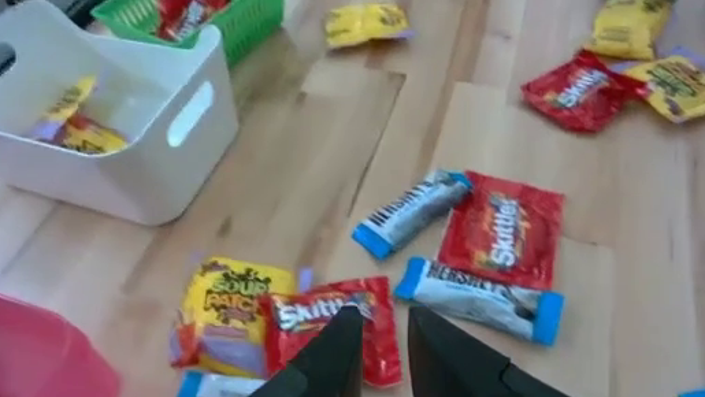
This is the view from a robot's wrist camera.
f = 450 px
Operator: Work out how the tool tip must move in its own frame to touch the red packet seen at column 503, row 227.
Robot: Right 94 millimeters / down 32 millimeters / forward 184 millimeters
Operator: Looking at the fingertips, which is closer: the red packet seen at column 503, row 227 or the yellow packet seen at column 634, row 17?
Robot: The red packet
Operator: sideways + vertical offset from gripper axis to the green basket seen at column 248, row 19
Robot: Left 100 millimeters / up 115 millimeters
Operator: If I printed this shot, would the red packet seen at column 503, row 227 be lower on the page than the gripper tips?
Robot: No
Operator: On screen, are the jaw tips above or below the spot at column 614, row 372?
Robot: Above
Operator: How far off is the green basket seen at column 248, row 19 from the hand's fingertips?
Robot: 388 millimeters
